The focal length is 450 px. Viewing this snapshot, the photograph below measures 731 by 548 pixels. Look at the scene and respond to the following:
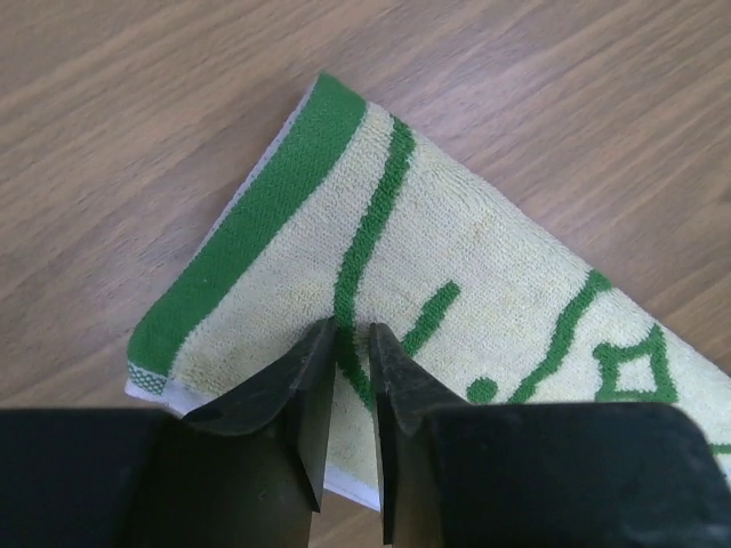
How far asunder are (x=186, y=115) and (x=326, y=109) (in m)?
0.04

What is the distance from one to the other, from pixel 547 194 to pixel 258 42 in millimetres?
111

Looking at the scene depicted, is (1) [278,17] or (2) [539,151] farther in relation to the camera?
(2) [539,151]

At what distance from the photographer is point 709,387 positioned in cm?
19.3

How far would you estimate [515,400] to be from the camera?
0.17m

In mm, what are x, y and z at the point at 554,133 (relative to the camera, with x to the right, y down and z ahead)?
(67, -53, 160)

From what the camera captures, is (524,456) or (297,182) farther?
(297,182)

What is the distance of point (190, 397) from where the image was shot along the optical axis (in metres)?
0.14

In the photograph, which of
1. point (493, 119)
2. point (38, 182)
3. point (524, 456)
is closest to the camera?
point (524, 456)

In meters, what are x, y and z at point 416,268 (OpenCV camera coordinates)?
(0.016, -0.004, 0.153)

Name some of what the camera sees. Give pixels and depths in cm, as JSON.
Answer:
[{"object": "cloth", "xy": [480, 263], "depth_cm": 15.7}]

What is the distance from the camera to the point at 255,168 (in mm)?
138

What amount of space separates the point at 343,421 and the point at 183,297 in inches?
2.72

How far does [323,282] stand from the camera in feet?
0.48

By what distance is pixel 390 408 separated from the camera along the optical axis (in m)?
0.08

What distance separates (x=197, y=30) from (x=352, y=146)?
0.06 meters

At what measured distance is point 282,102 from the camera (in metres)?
0.14

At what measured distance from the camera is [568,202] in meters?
0.17
